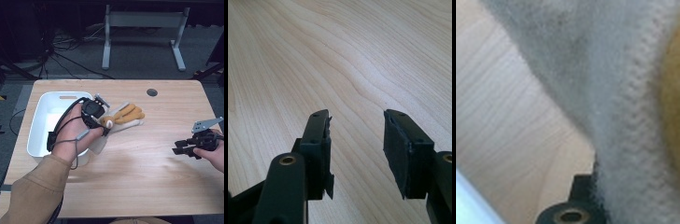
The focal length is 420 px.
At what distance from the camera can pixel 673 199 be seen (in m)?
0.070

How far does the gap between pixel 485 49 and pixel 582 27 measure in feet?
0.705

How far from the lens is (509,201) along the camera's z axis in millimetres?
263

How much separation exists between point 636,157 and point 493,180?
0.208 metres

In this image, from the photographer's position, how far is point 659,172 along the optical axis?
0.070 metres

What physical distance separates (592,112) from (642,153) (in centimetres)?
1.4

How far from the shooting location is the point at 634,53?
0.069m

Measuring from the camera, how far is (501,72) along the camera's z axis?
11.37 inches

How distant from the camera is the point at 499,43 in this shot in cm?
29.5

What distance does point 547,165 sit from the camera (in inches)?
10.56

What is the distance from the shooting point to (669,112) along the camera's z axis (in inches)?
2.68

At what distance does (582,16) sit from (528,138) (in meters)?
0.191

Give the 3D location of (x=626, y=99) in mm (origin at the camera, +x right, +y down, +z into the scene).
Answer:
(10, -2, 70)

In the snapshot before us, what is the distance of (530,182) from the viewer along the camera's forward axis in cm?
26.6

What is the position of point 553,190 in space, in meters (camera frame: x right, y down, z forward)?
(-0.009, 0.049, 0.263)

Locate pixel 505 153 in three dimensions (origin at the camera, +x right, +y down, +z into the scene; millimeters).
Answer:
(-38, 27, 272)
